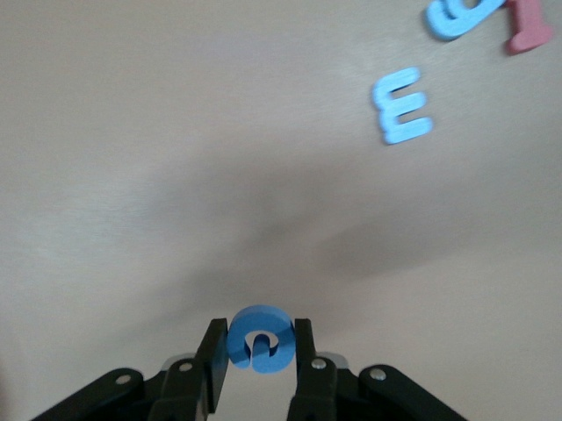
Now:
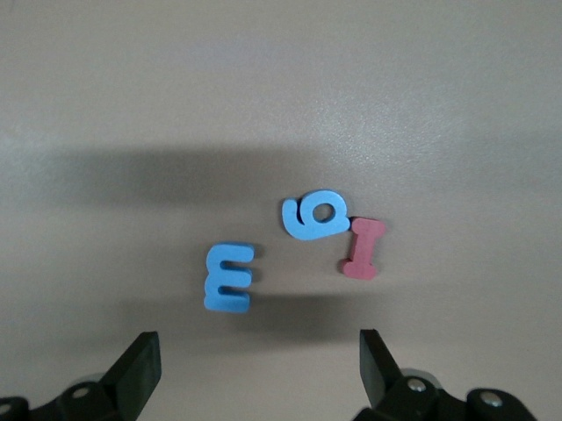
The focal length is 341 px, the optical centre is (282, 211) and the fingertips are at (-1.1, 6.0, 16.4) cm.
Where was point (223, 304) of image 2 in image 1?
[406, 132]
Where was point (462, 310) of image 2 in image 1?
out of view
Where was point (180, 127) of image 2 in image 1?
out of view
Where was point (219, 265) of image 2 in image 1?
[389, 96]
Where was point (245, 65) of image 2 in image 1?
out of view
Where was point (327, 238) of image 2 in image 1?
[485, 21]
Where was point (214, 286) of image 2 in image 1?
[391, 119]
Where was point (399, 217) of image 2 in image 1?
out of view
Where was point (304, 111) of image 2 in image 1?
out of view
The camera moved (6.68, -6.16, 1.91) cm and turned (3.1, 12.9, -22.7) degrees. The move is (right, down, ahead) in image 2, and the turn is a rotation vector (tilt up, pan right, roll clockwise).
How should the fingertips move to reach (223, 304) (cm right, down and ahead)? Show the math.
Match in image 1: (406, 132)
Lens distortion: small
With the camera's turn undone = (406, 132) rotated by (-3.1, -12.9, 22.7) degrees = (341, 191)
Parallax in x = 341 - 223 = 118 px
Pixels from centre = 341 - 282 = 59 px
Depth = (focal length * move right - pixels from centre * move ahead) / parallax = (341 * 6.68 - 59 * 1.91) / 118 = (2277.88 - 112.69) / 118 = 2165.19 / 118 = 18.3 cm
Right of the camera = (x - centre x) * depth / focal length = (223 - 282) * 18.3 / 341 = -3.2 cm
Down from the camera = (y - centre y) * depth / focal length = (304 - 211) * 18.3 / 341 = 5.0 cm
From the fingertips = (right, down, depth) - fingertips = (-3.2, 5.0, 18.3) - (-1.1, 6.0, 16.4) = (-2.1, -1.0, 1.9) cm
If I closed now, would that point be between the fingertips? no
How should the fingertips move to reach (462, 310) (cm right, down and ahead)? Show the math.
Match in image 1: out of view, so can't triangulate
Depth by eye ~ 19.2 cm
Right of the camera = (x - centre x) * depth / focal length = (462 - 282) * 19.2 / 341 = 10.1 cm
Down from the camera = (y - centre y) * depth / focal length = (310 - 211) * 19.2 / 341 = 5.6 cm
From the fingertips = (right, down, depth) - fingertips = (10.1, 5.6, 19.2) - (-1.1, 6.0, 16.4) = (11.2, -0.4, 2.8) cm
If I closed now, would that point be between the fingertips? no
